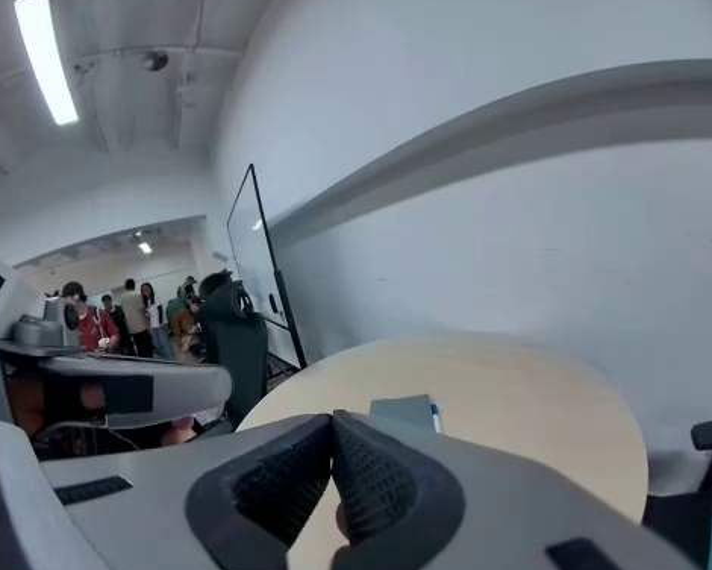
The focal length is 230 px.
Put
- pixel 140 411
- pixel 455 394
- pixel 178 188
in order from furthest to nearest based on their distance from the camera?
1. pixel 178 188
2. pixel 455 394
3. pixel 140 411

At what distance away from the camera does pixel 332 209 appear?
1362 mm

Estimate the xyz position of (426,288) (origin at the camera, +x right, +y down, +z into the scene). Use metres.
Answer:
(0.327, 0.016, 1.050)

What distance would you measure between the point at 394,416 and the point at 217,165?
3.237 meters

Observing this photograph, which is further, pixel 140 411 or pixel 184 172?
pixel 184 172

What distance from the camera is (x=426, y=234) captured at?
0.981m

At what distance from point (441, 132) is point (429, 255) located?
19.43 inches

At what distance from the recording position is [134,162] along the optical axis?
196.0 centimetres

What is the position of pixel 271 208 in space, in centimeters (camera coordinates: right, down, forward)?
(-61.9, -58.1, 160.1)

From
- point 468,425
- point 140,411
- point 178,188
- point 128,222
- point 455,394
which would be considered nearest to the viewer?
point 140,411

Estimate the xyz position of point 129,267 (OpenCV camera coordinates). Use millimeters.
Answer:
(-4664, -428, 3443)

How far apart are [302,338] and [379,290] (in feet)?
3.925

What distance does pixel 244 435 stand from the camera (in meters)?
0.072

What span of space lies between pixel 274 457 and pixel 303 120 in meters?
1.454

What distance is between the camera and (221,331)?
3.396 ft

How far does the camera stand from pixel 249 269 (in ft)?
5.346

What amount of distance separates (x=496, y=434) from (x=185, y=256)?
17.558 feet

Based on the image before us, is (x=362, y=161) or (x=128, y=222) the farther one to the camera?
(x=128, y=222)

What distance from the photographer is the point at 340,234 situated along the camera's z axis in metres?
1.374

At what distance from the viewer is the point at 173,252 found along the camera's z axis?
3.922 meters

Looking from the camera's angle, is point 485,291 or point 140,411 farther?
point 485,291

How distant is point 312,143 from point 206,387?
1305 mm

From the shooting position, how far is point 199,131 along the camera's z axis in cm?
222.8
